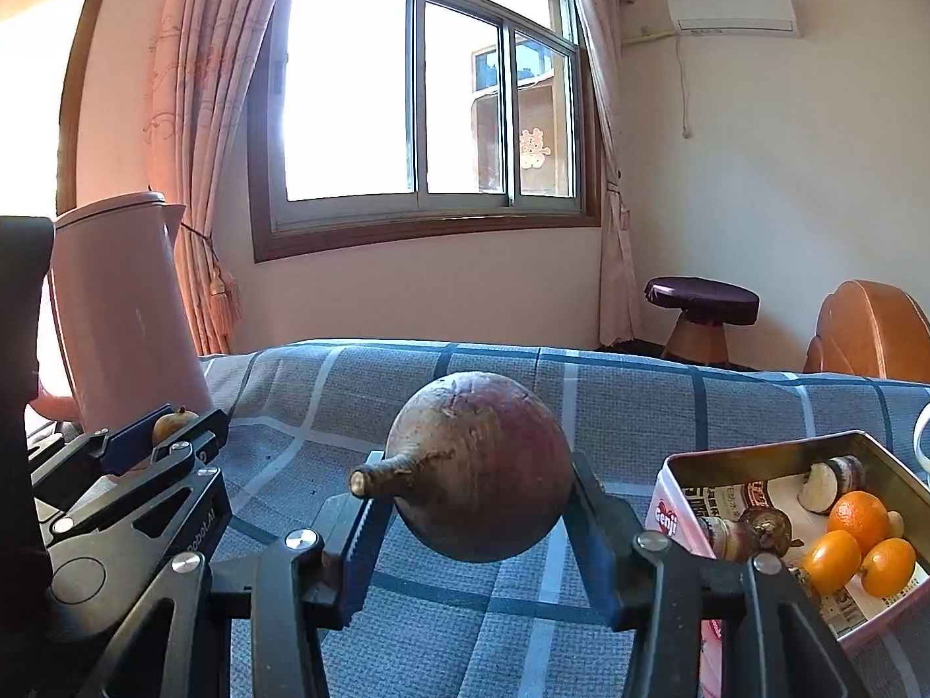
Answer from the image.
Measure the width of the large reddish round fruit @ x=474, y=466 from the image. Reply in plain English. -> Probably around 1.8 inches.
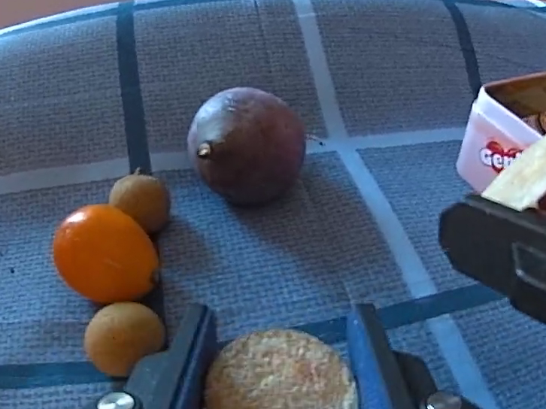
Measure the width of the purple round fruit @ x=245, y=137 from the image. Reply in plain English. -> Probably around 2.0 inches.
